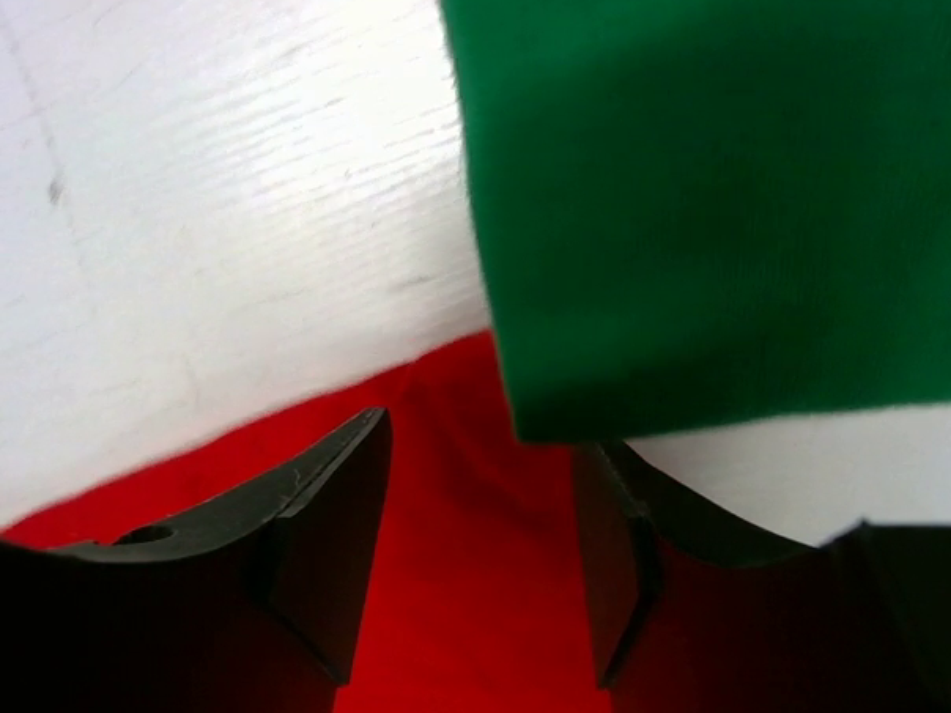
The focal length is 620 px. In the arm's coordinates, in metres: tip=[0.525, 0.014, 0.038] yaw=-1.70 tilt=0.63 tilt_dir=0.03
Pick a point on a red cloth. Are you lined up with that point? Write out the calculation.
Red cloth: at (474, 638)
Where the gripper would land, going straight down: (487, 411)
Offset right in the picture ≈ -0.004 m
Offset up in the picture ≈ -0.076 m
Picture right, in the arm's axes = (cos(yaw), sin(yaw)) = (cos(-1.70), sin(-1.70)) = (-0.129, -0.992)
Picture up, in the arm's axes = (-sin(yaw), cos(yaw)) = (0.992, -0.129)
Move = offset right × picture right + offset up × picture up = -0.004 × (-0.129, -0.992) + (-0.076) × (0.992, -0.129) = (-0.075, 0.014) m
New position = tip + move = (0.525, 0.014) + (-0.075, 0.014) = (0.450, 0.028) m
Distance to move = √((-0.075)² + 0.014²) = 0.076 m
Lined up (within 0.02 m)? 0.076 ≥ 0.02, so no
